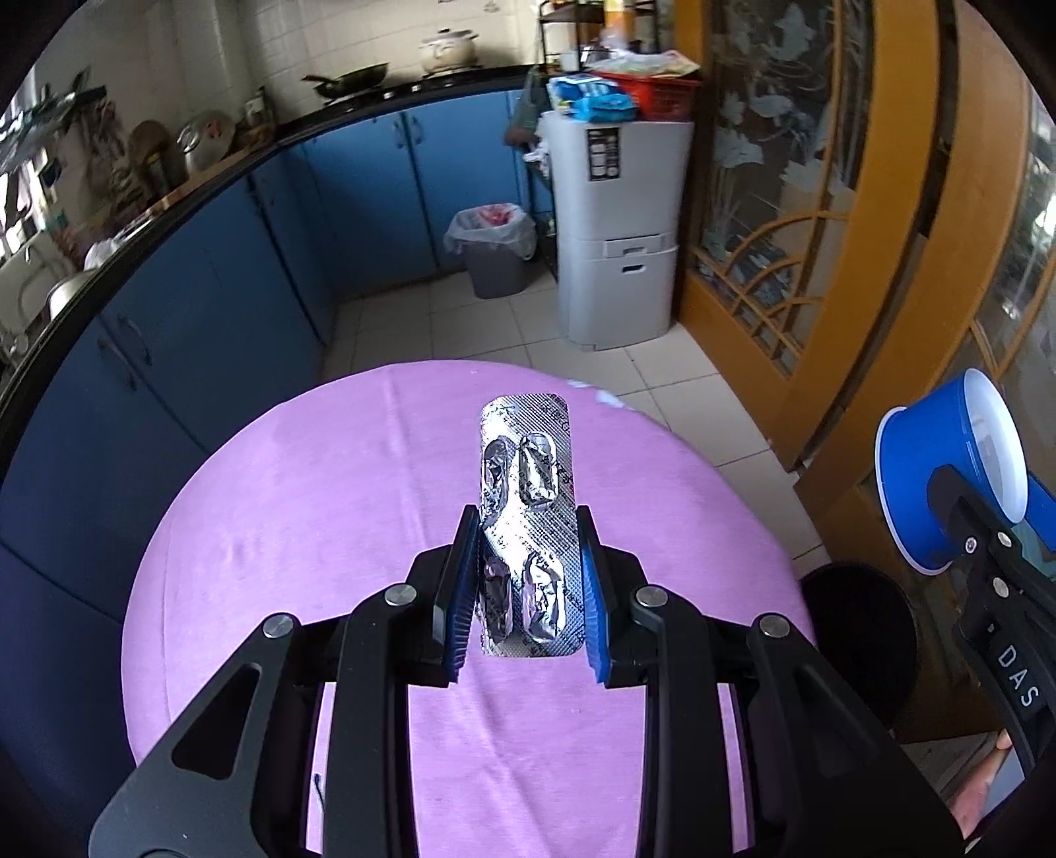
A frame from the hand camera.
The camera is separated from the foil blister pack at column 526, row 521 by 10 cm.
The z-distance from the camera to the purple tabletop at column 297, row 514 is 26 cm.
